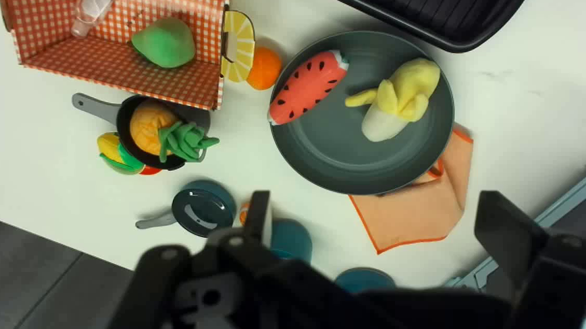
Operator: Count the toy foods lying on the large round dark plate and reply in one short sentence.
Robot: There are two toy foods on the large plate.
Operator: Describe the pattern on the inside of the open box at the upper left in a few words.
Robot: Red and white checks
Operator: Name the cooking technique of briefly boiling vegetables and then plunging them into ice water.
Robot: Blanching
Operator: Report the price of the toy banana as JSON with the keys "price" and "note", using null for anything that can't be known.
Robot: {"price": null, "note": "The price can't be told from the photo."}
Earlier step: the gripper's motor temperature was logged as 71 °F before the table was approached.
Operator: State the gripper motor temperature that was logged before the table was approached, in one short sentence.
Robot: The logged motor temperature was 71 °F.
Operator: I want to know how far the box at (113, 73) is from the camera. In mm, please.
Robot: 498 millimetres
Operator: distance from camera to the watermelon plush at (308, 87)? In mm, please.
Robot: 496 millimetres
